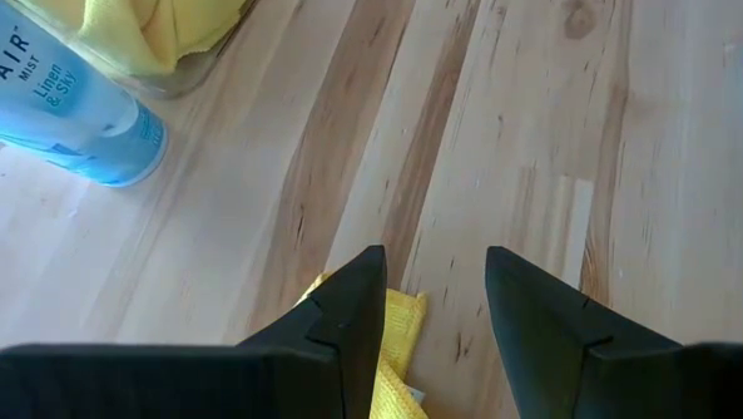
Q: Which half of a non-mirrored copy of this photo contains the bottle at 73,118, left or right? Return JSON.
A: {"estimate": "left"}
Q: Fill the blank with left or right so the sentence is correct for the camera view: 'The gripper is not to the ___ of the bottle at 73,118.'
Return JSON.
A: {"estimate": "left"}
